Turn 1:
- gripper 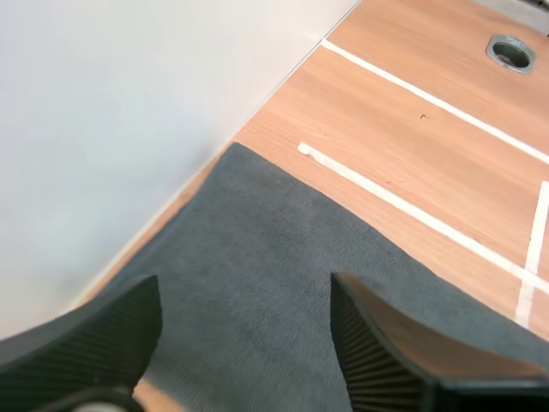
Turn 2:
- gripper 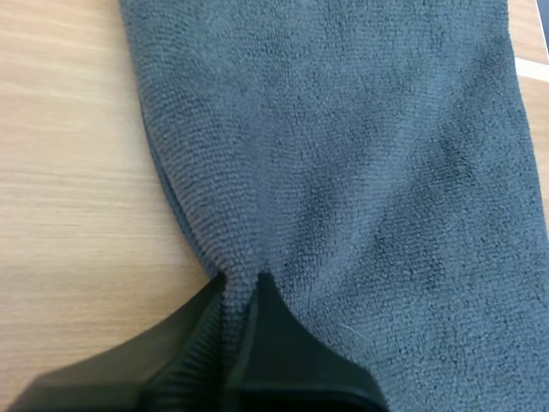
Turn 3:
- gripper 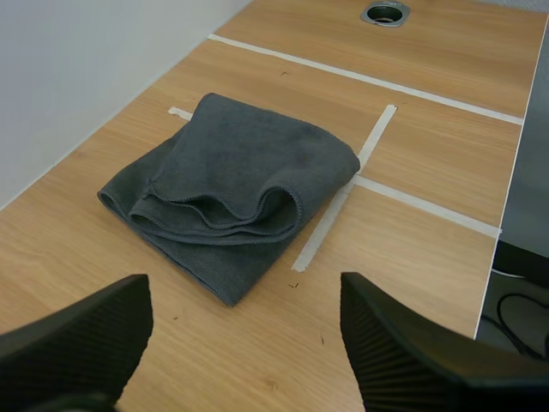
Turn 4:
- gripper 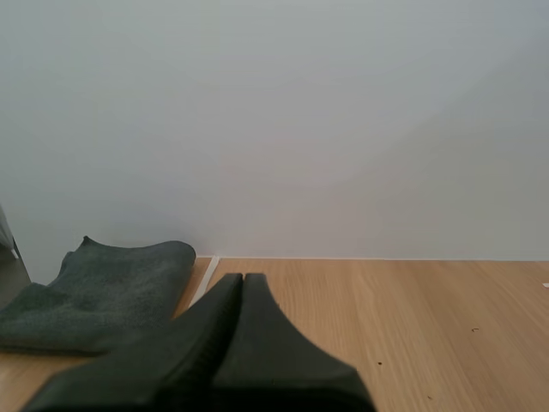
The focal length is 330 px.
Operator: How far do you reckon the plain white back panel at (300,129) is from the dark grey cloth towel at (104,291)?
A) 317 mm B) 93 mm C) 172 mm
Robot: A
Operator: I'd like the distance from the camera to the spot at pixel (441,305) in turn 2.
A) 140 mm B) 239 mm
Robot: A
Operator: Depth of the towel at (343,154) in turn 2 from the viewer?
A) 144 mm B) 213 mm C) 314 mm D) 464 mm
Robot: A
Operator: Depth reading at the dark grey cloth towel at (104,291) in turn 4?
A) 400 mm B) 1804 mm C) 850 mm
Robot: A
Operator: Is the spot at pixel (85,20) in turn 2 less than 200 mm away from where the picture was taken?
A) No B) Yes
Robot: B
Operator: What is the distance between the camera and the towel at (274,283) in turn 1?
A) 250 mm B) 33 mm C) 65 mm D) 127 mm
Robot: A
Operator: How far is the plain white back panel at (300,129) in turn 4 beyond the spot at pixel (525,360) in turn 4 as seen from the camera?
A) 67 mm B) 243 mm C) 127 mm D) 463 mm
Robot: C
